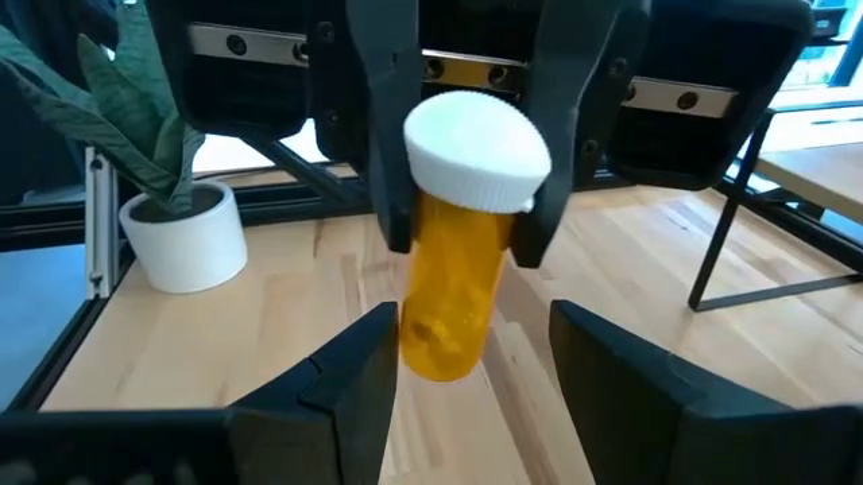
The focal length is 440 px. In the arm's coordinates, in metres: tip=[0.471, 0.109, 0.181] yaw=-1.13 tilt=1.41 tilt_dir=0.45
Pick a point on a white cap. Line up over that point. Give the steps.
White cap: at (480, 148)
Where the gripper would land: (482, 317)
Error right in the picture ≈ -0.003 m
Error up in the picture ≈ -0.004 m
Picture right, in the arm's axes = (cos(yaw), sin(yaw)) = (cos(-1.13), sin(-1.13)) = (0.427, -0.904)
Picture up, in the arm's axes = (-sin(yaw), cos(yaw)) = (0.904, 0.427)
Move = error right × picture right + error up × picture up = -0.003 × (0.427, -0.904) + (-0.004) × (0.904, 0.427) = (-0.005, 0.001) m
Target = tip + move = (0.471, 0.109) + (-0.005, 0.001) = (0.466, 0.110) m
Length of the move = √((-0.005)² + 0.001²) = 0.005 m
Lined up before moving (within 0.02 m)? 0.005 < 0.02, so yes
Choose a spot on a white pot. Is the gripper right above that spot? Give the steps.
White pot: at (182, 231)
Where the gripper would land: (482, 317)
Error right in the picture ≈ -0.244 m
Error up in the picture ≈ 0.252 m
Picture right, in the arm's axes = (cos(yaw), sin(yaw)) = (cos(-1.13), sin(-1.13)) = (0.427, -0.904)
Picture up, in the arm's axes = (-sin(yaw), cos(yaw)) = (0.904, 0.427)
Move = error right × picture right + error up × picture up = -0.244 × (0.427, -0.904) + 0.252 × (0.904, 0.427) = (0.124, 0.328) m
Target = tip + move = (0.471, 0.109) + (0.124, 0.328) = (0.595, 0.437) m
Length of the move = √(0.124² + 0.328²) = 0.351 m
Lined up (within 0.02 m)? 0.351 ≥ 0.02, so no
